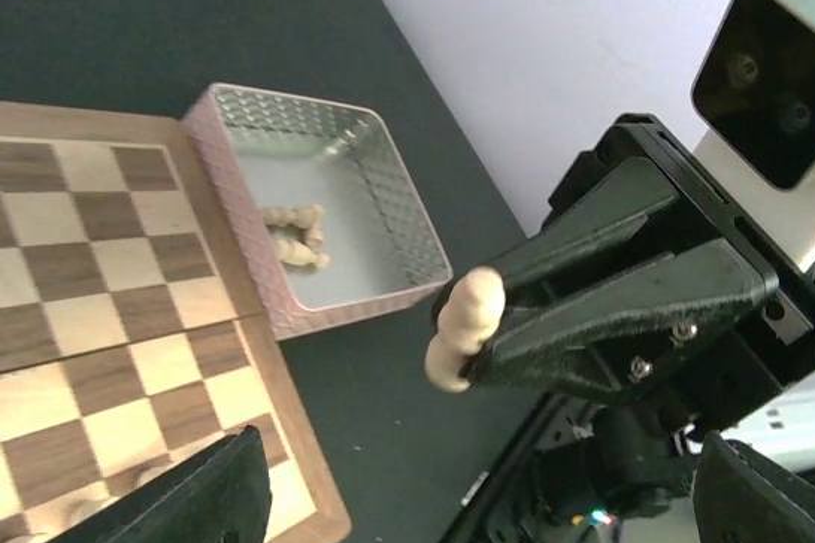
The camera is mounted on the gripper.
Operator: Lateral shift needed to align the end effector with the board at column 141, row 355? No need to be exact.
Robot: 18 cm to the left
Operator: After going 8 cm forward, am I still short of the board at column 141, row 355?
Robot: yes
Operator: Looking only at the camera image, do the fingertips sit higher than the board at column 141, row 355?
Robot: no
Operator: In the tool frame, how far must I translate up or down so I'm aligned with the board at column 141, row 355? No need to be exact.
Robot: 10 cm down
